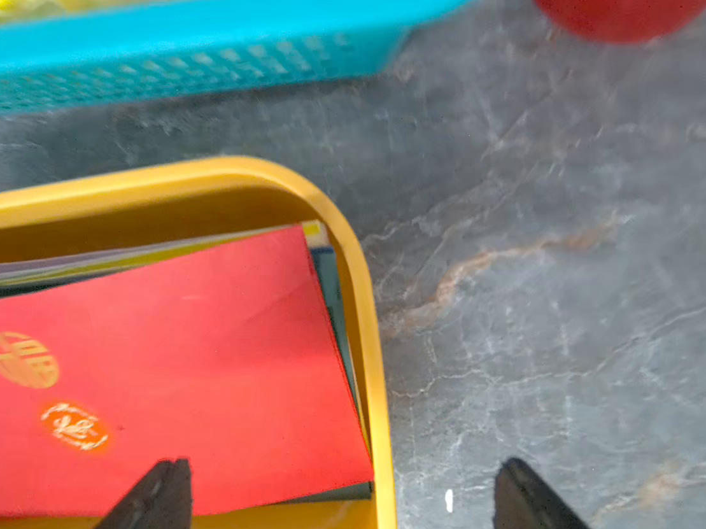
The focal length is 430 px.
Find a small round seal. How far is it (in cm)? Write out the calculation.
Location: (74, 428)
Edge pixels: (43, 411), (106, 442)
Size in the image = √((106 − 43)² + (442 − 411)²) = 70 px
True size ≈ 2.6 cm
Depth = focal length × true size / size in the image = 430 × 2.6 / 70 = 16.0 cm
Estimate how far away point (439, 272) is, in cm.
19.8
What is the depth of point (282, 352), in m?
0.144
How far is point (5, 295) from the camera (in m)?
0.146
